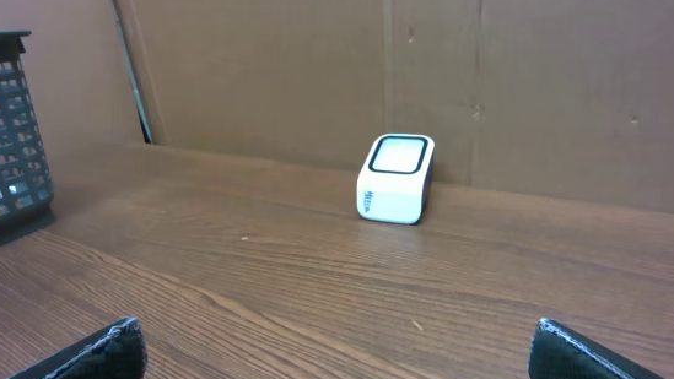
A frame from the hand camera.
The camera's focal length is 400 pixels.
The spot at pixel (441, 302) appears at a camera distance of 38.7 centimetres.
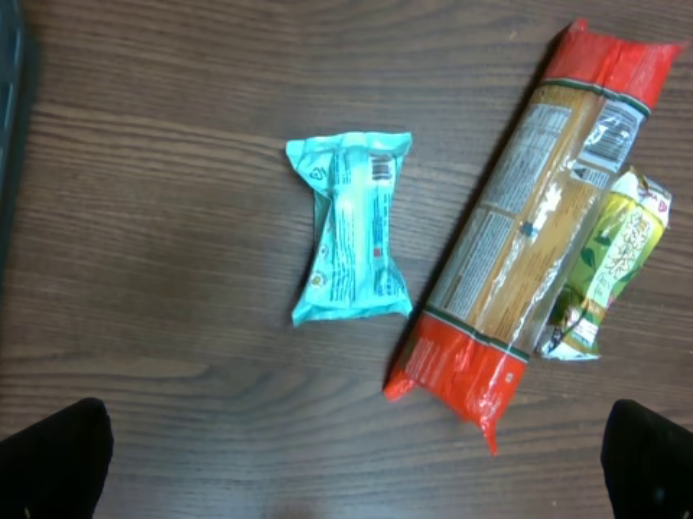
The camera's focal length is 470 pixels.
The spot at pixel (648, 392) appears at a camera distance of 36.4 centimetres.
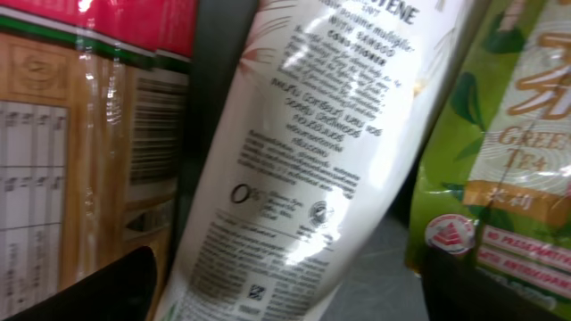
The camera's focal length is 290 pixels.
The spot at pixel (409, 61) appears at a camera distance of 8.6 centimetres.
